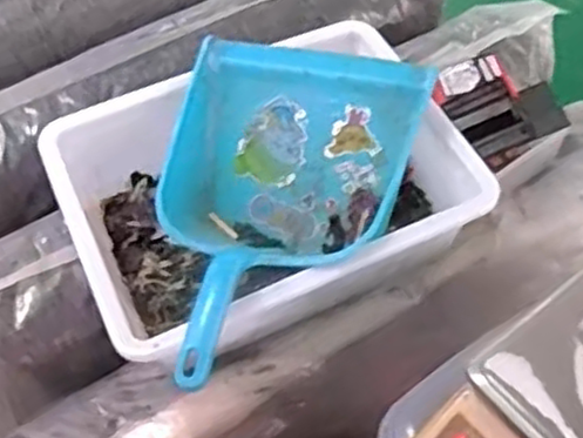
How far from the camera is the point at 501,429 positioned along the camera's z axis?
0.588 metres

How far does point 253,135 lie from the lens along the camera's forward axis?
2.507 ft

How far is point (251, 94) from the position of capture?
763 mm

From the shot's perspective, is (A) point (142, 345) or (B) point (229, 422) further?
(B) point (229, 422)

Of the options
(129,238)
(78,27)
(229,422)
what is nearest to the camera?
(229,422)

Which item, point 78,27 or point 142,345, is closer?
point 142,345

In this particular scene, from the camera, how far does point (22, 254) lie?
0.802 meters

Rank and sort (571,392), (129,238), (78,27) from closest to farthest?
(571,392) → (129,238) → (78,27)

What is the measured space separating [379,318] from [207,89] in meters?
0.271

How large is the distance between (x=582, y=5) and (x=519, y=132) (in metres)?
1.518

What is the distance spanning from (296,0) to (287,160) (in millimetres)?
306

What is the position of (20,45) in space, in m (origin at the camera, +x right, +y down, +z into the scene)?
(-0.334, -0.214, 0.999)

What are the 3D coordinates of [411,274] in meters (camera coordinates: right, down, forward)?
(0.115, 0.053, 0.769)

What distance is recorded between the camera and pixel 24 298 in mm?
766

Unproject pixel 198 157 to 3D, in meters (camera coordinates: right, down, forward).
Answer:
(-0.089, -0.059, 0.771)

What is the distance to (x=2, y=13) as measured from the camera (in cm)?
99.8

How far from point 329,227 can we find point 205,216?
0.390 ft

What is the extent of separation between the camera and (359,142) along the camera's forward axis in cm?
74.2

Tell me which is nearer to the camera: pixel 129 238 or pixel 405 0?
pixel 129 238

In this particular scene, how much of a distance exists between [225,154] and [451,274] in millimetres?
246

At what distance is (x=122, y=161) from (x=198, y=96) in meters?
0.099

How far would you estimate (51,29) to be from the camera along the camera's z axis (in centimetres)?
100.7

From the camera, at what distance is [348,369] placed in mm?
753
